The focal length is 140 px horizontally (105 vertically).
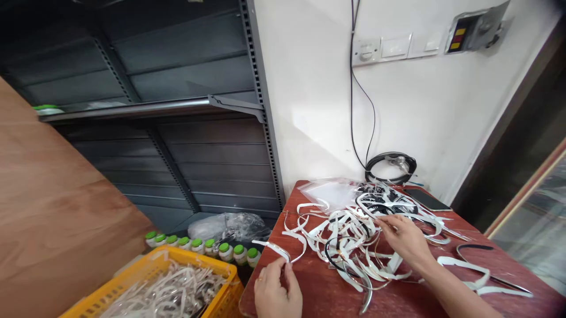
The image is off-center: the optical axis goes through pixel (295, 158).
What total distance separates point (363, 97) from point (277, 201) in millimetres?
831

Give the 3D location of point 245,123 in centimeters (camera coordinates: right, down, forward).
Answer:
(-24.0, -22.7, 67.8)

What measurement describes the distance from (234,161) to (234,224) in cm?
52.6

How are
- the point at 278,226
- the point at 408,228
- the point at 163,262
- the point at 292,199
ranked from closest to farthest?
the point at 408,228 → the point at 278,226 → the point at 292,199 → the point at 163,262

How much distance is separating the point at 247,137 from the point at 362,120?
21.73 inches

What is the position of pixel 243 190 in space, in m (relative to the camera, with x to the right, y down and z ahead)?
(-0.350, 0.275, 0.937)

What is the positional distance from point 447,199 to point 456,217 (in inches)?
7.19

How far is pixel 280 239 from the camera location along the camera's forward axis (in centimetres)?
40.4

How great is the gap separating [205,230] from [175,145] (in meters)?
0.70

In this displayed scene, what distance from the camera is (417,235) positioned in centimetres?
28.7

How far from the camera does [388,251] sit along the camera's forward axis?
1.159ft

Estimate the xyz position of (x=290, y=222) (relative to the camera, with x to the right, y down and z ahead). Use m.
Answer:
(-0.017, 0.287, 0.480)

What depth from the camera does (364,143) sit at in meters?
0.63

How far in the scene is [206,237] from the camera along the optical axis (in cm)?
81.6

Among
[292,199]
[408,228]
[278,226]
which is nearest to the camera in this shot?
[408,228]

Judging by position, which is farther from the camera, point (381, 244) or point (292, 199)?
point (292, 199)

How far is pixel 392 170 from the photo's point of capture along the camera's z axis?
67.2 cm

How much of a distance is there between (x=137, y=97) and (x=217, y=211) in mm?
1046

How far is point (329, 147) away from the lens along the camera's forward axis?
672mm

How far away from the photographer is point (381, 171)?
680 mm

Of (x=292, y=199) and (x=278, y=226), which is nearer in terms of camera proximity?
(x=278, y=226)

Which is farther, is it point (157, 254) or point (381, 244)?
point (157, 254)

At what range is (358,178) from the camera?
2.357 feet
